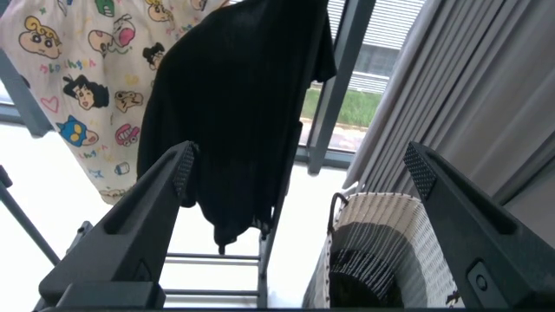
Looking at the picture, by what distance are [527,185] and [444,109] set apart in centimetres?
65.4

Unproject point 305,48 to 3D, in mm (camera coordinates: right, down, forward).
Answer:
(53, -192, 502)

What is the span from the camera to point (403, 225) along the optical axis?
1010 mm

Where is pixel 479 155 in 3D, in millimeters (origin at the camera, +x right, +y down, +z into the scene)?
(985, 2, 1340)

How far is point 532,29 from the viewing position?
0.917 metres

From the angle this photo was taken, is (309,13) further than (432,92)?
No

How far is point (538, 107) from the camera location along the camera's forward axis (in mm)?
1136

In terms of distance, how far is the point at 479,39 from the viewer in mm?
961

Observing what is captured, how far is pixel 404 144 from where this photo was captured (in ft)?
4.323

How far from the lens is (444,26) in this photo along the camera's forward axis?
0.962 m

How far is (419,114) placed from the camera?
3.934ft

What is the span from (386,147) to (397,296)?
65.1 centimetres

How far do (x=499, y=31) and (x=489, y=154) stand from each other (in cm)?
62.7

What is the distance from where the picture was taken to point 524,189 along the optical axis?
1.364 m

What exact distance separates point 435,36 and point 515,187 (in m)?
0.951

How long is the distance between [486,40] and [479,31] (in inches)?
1.56

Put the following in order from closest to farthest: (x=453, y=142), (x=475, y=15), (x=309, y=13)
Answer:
(x=309, y=13) < (x=475, y=15) < (x=453, y=142)

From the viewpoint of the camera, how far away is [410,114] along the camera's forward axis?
1208mm

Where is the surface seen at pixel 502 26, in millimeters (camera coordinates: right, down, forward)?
(756, -429, 925)

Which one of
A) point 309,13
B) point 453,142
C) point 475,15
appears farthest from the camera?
point 453,142

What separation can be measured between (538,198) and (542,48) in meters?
0.744

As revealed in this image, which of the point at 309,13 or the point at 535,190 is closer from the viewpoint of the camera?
the point at 309,13

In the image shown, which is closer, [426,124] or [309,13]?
[309,13]
